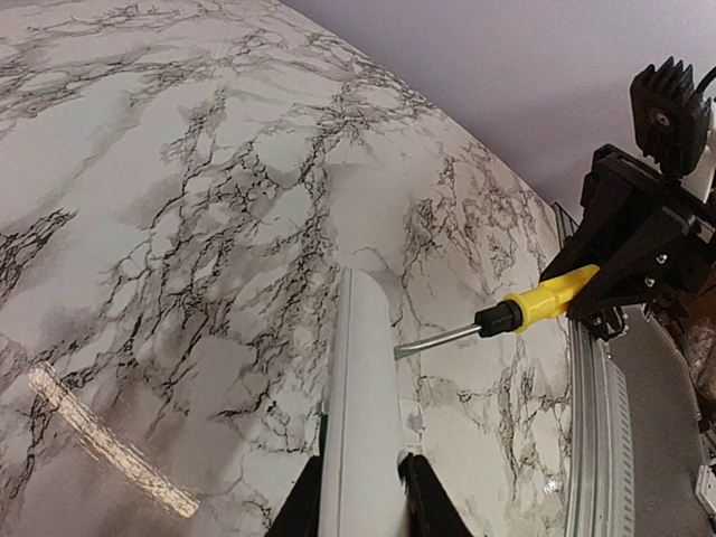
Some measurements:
Depth-wise, which is further back, the spot at pixel x=115, y=312 or the spot at pixel x=222, y=302? -> the spot at pixel x=222, y=302
Of the spot at pixel x=159, y=387 and the spot at pixel x=484, y=118, which is a longer way from the camera? -> the spot at pixel x=484, y=118
Which of the spot at pixel x=397, y=418 and the spot at pixel x=389, y=77 is at the front, depth-wise? -> the spot at pixel x=397, y=418
Measure the straight-line distance from the spot at pixel x=389, y=77 to the spot at pixel x=222, y=302. Use centimeters. -> 50.8 cm
Report the point-to-point distance between the spot at pixel x=159, y=387 and the spot at pixel x=115, y=312. Use centimeters. -> 4.2 cm
I'd like to know the distance between the spot at pixel x=581, y=286 and the spot at pixel x=484, y=118. Use centimeters. -> 52.1 cm
What's the distance from my viewpoint to the spot at pixel x=581, y=286 in centimeters? -> 17.2 cm
